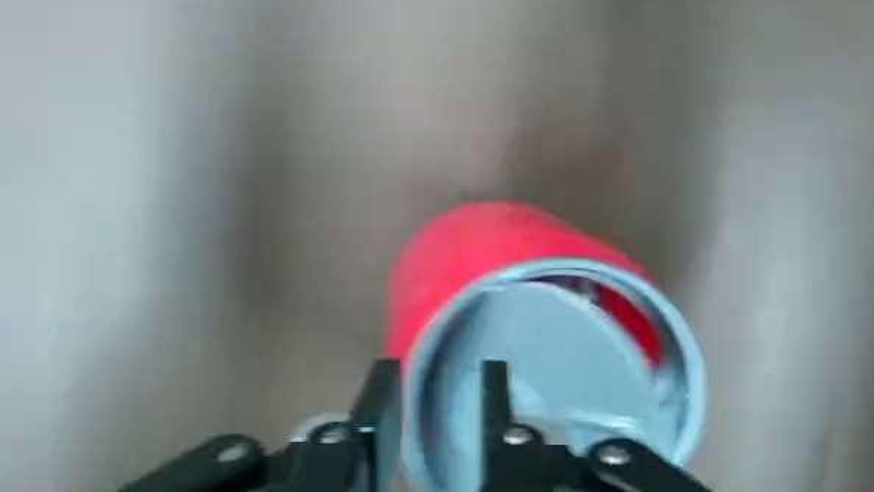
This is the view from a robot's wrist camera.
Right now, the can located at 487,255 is 7.0 inches from the gripper tips.
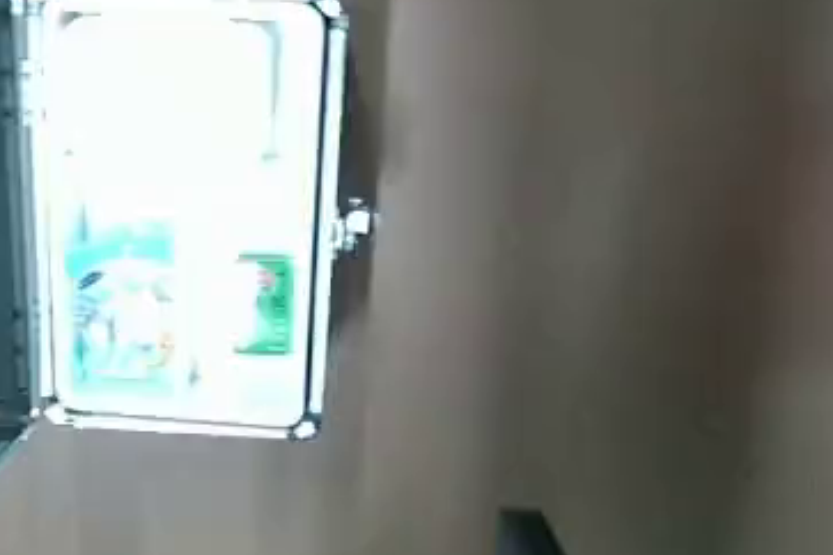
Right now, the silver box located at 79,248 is 14.7 inches from the gripper tips.
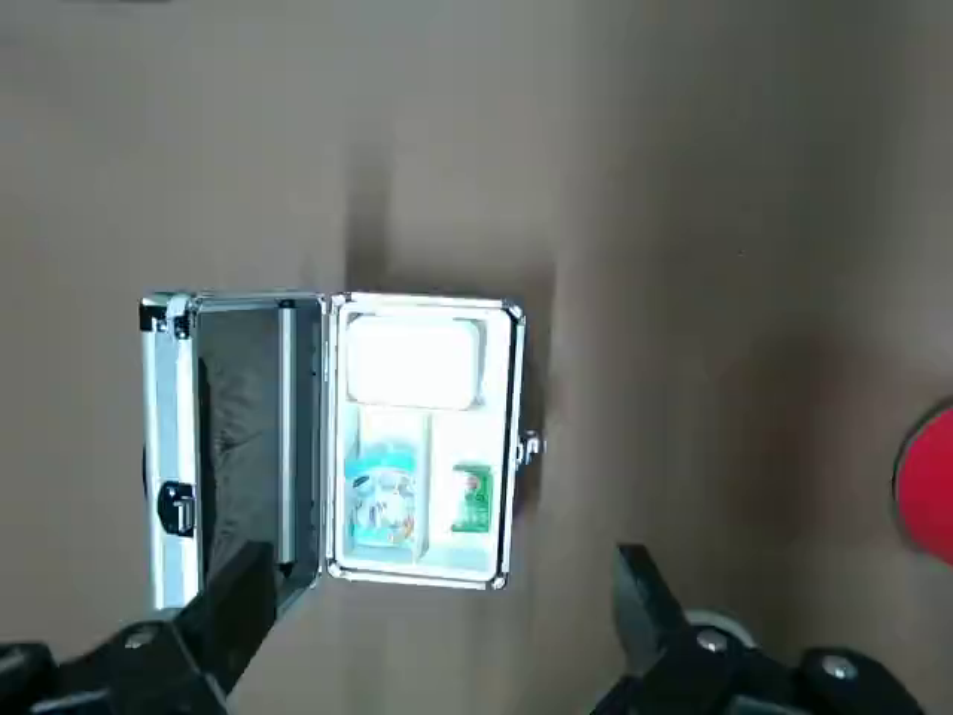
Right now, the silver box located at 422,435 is 14.1 inches from the gripper tips.
